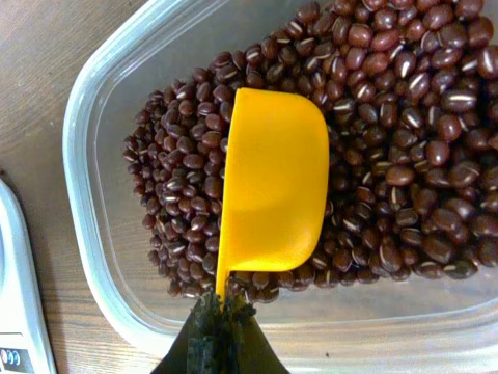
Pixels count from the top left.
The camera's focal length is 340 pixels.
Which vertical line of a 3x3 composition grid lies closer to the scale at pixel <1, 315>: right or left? Left
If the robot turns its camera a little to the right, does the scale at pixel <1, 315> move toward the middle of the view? No
